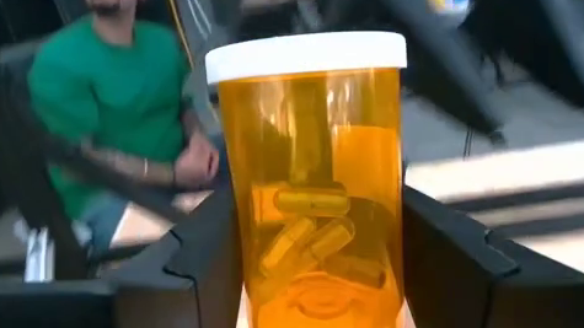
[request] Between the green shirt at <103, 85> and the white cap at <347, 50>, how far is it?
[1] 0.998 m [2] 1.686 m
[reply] 1
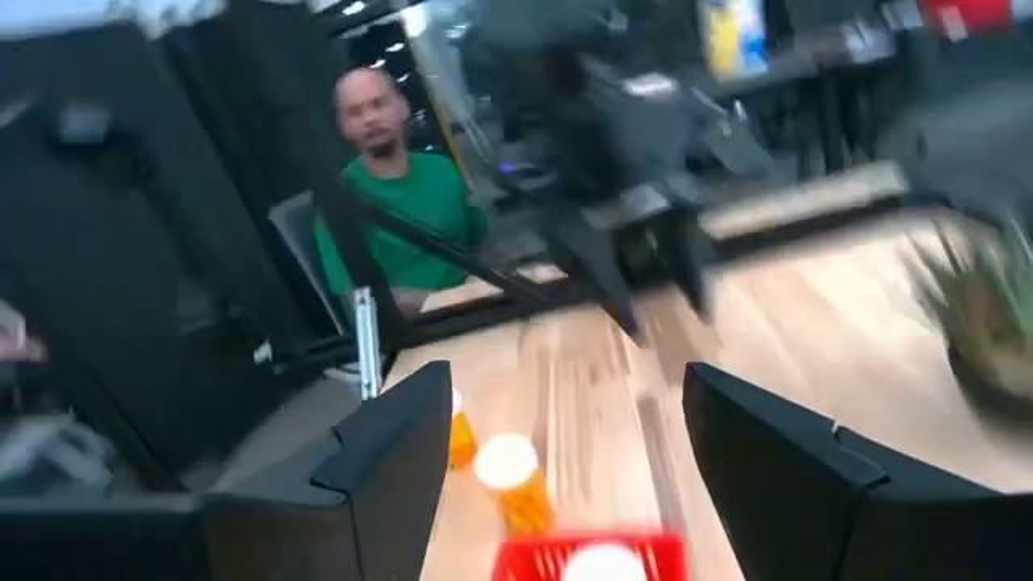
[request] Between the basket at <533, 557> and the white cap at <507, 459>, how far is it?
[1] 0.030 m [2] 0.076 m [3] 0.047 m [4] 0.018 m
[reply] 2
